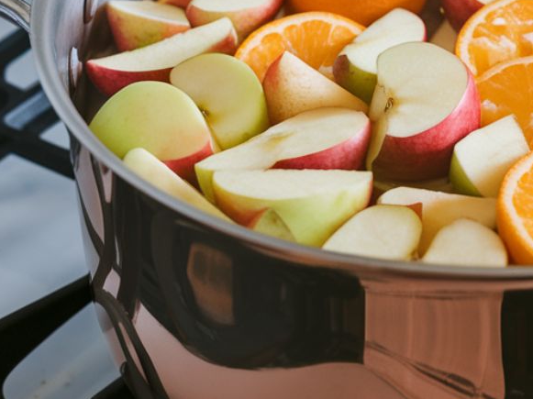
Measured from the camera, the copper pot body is 58 centimeters away.
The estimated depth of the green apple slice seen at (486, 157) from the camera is 70 centimeters.
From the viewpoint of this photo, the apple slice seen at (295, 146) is 70 centimeters away.
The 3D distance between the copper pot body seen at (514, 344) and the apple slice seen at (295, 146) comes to 16 centimeters.
